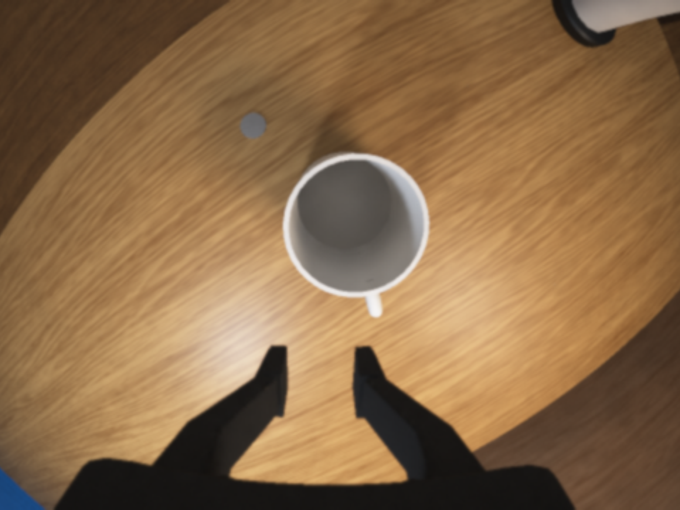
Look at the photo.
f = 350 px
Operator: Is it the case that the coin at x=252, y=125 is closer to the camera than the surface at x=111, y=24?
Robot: yes
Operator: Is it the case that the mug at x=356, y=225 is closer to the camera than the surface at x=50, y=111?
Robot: yes
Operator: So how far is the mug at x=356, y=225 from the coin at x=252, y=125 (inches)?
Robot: 5.1
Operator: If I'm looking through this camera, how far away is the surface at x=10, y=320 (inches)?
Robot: 13.0
